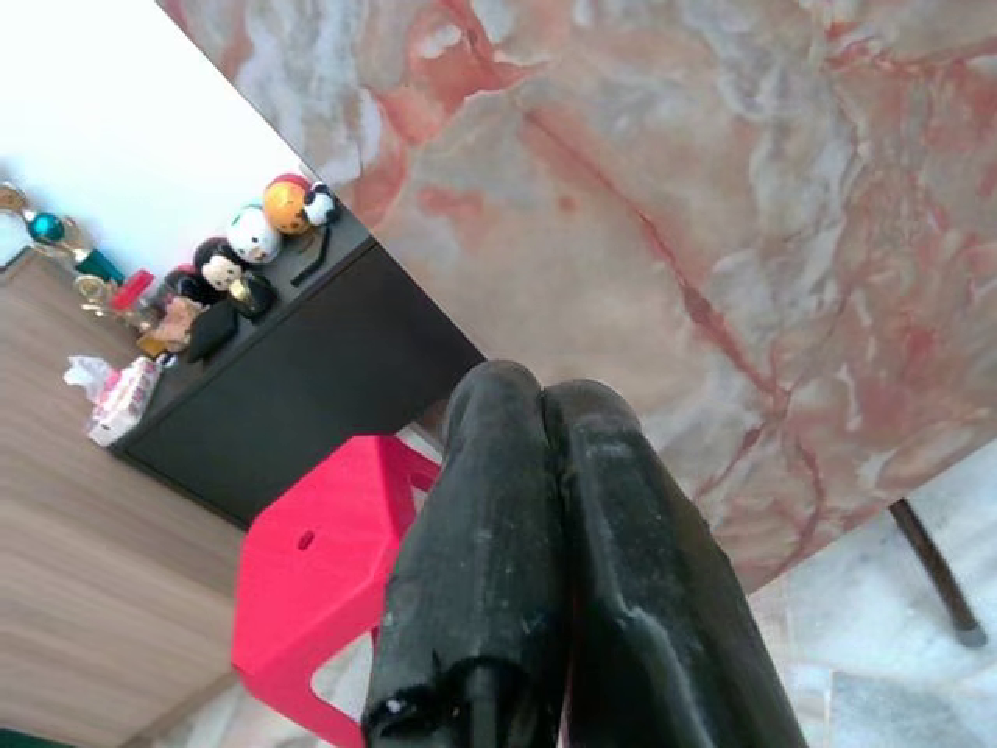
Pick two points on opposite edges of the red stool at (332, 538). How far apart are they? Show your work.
True span ~ 34.5 cm
Opposite edges: (284, 713), (360, 437)
Apparent span = sqrt((360 - 284)**2 + (713 - 437)**2) = 286 px
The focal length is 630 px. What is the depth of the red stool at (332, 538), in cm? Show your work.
Distance from the camera = focal length * true span / apparent span = 630 * 34.5 / 286 = 76.0 cm
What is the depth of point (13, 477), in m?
0.97
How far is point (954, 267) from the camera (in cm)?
46.1
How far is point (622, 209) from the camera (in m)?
0.39
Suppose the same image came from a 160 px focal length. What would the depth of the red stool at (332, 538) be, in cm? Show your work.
Distance from the camera = focal length * true span / apparent span = 160 * 34.5 / 286 = 19.3 cm
